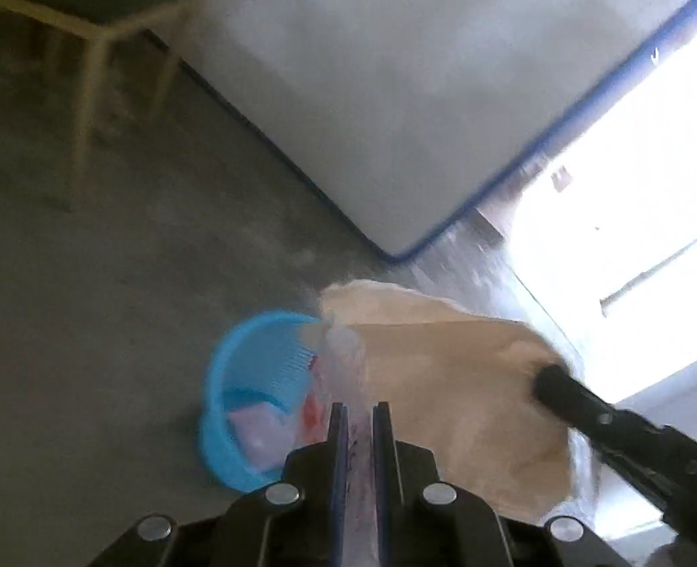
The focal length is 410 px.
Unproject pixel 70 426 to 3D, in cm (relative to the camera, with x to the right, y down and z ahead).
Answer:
(-40.3, 19.5, 46.6)

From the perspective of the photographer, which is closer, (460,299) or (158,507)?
(158,507)

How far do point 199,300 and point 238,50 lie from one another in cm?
72.9

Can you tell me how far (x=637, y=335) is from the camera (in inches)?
61.81

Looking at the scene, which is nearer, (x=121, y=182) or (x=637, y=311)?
(x=121, y=182)

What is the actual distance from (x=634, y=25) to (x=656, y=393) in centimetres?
123.7

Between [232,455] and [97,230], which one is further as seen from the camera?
[97,230]

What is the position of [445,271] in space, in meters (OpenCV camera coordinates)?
(0.290, -0.039, 1.212)

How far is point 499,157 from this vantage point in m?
0.85

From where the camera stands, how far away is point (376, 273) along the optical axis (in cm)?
102.5

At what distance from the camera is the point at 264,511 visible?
0.07 m

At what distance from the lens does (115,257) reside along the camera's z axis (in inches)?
25.82

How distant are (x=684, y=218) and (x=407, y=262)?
2009 millimetres

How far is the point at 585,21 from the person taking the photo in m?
0.63

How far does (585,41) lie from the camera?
0.65m

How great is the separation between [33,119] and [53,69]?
7.61 inches

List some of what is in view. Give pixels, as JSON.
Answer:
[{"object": "basket", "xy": [243, 372]}, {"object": "clear plastic wrapper", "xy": [340, 368]}]

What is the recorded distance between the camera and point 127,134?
824 millimetres
